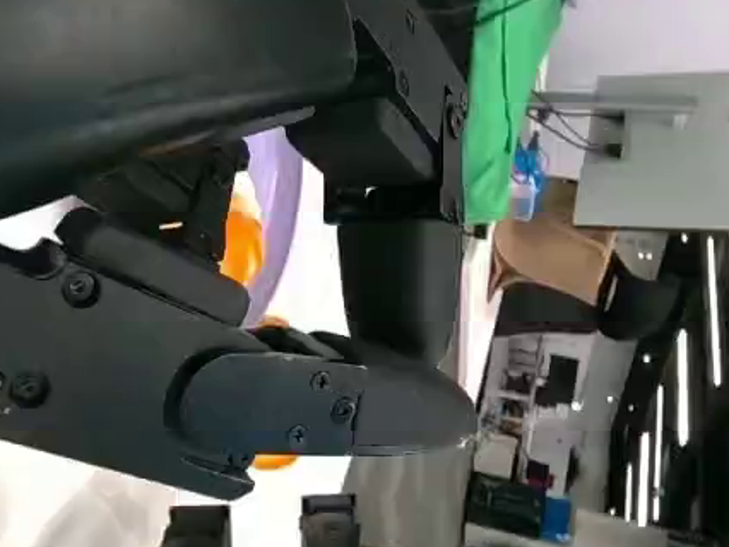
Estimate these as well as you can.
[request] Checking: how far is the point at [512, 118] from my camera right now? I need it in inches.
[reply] About 39.3 in.
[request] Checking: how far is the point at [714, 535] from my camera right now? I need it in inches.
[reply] About 217.4 in.
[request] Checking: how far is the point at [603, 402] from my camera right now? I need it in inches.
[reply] About 233.5 in.
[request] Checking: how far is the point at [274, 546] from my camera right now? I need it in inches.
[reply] About 22.6 in.
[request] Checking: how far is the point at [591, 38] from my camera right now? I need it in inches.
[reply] About 87.3 in.
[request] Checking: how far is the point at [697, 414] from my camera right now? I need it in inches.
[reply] About 224.1 in.
